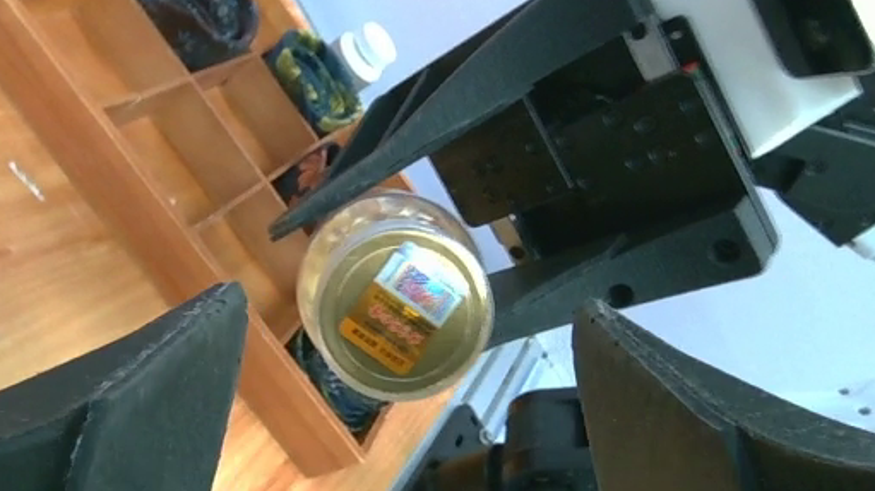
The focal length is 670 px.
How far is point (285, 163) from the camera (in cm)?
52.5
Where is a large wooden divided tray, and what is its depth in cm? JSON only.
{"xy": [177, 153], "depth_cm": 46.1}
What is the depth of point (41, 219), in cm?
36.5
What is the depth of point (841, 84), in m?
0.175
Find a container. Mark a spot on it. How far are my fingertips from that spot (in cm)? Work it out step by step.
Where the fingertips would meet: pixel (406, 310), depth ≈ 14.9 cm
Container: pixel (392, 288), depth ≈ 14.3 cm
Forward = object depth − fingertip depth = 14.3 − 14.9 = -0.6 cm
Right of the fingertips ≈ -0.3 cm
Down from the fingertips ≈ -0.5 cm
Straight-line distance = √(forward² + right² + down²) = √((-0.6)² + (-0.3)² + (-0.5)²) = 0.8 cm
